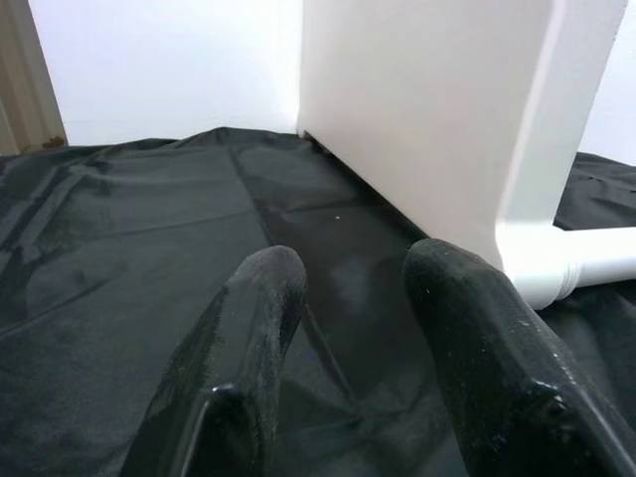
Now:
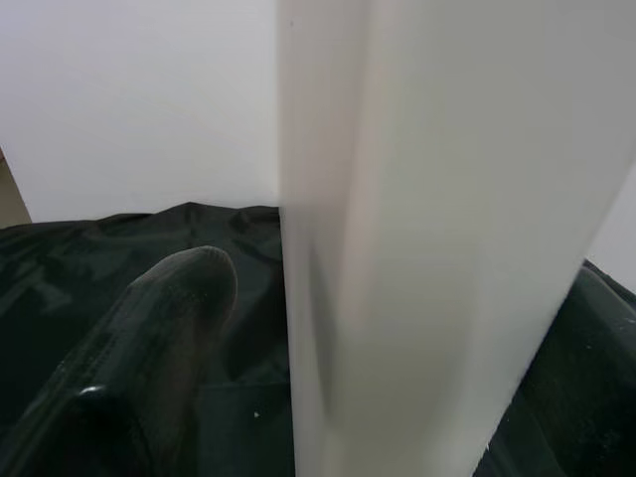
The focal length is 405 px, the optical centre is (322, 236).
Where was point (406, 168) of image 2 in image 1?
out of view
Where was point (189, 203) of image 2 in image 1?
[220, 127]
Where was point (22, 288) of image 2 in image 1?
[87, 177]
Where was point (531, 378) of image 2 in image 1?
on the gripper
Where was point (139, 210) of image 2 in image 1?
[176, 130]
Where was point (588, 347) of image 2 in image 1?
on the gripper
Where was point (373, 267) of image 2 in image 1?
out of view
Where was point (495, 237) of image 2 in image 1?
out of view
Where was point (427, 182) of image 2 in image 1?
out of view
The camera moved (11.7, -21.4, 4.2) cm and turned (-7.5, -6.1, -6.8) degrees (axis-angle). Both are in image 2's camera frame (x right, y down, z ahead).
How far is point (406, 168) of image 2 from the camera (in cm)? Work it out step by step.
In image 1: out of view, so can't triangulate
Depth ≈ 5.4 cm
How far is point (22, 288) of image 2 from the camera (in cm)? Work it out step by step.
In image 1: (87, 177)
Lens distortion: small
With the camera's turn undone = (87, 177) rotated by (7.5, 6.1, 6.8) degrees = (146, 102)
Disparity in y = 102 − 288 = -186 px
Pixels from centre = 102 − 236 = -134 px
Depth = (focal length × move down − pixels from centre × move ahead) / disparity = (405 × (-21.4) − (-134) × 4.2) / (-186) = (-8667 − (-562.8)) / (-186) = -8104.2 / (-186) = 43.6 cm
